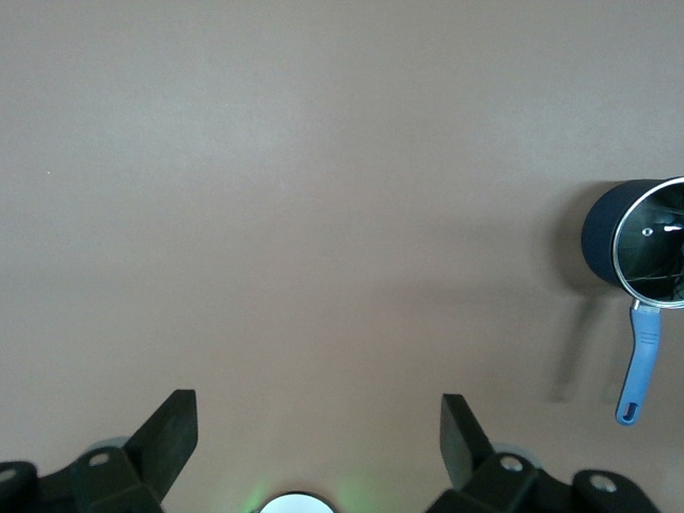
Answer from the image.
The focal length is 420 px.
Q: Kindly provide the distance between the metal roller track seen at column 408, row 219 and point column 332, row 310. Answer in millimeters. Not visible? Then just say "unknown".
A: unknown
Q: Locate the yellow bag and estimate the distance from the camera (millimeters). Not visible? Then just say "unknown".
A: unknown
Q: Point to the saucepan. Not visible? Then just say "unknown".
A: column 637, row 253
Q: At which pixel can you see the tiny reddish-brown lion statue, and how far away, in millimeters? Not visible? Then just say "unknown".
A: unknown
